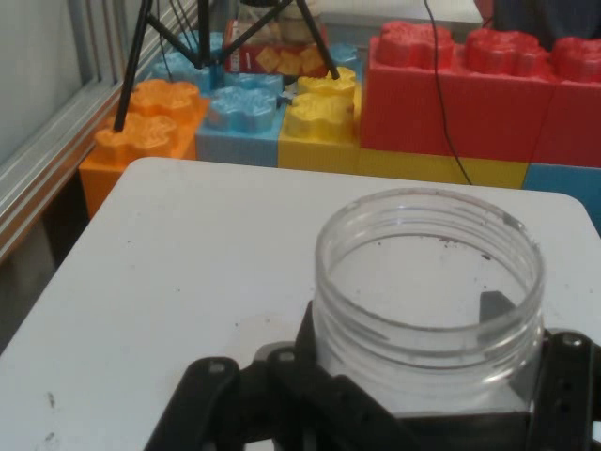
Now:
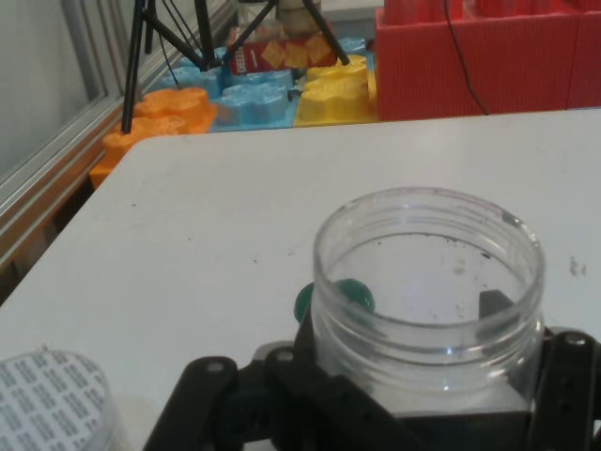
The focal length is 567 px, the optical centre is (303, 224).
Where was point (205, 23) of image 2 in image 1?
[205, 24]
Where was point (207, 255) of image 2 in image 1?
[196, 316]
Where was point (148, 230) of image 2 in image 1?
[145, 279]
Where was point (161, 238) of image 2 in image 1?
[156, 290]
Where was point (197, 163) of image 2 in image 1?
[191, 204]
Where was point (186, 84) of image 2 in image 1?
[179, 76]
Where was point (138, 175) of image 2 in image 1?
[136, 210]
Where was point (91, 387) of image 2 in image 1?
out of view
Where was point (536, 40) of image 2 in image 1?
[513, 100]
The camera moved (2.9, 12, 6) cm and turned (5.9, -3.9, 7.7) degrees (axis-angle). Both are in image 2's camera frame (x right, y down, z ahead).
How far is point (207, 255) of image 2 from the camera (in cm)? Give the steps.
Match in image 1: (196, 316)
Lens distortion: small
With the camera's turn undone = (196, 316) rotated by (-5.9, 3.9, -7.7) degrees = (251, 387)
Disparity in y = 387 - 255 = 132 px
Pixels from centre = 387 - 224 = 163 px
Depth = (focal length * move down - pixels from centre * move ahead) / disparity = (567 * 12 - 163 * 6) / 132 = (6804 - 978) / 132 = 5826 / 132 = 44.1 cm
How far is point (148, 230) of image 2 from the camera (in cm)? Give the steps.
Match in image 1: (145, 279)
Lens distortion: small
With the camera's turn undone = (145, 279) rotated by (-5.9, 3.9, -7.7) degrees = (196, 355)
Disparity in y = 355 - 230 = 125 px
Pixels from centre = 355 - 224 = 131 px
Depth = (focal length * move down - pixels from centre * move ahead) / disparity = (567 * 12 - 131 * 6) / 125 = (6804 - 786) / 125 = 6018 / 125 = 48.1 cm
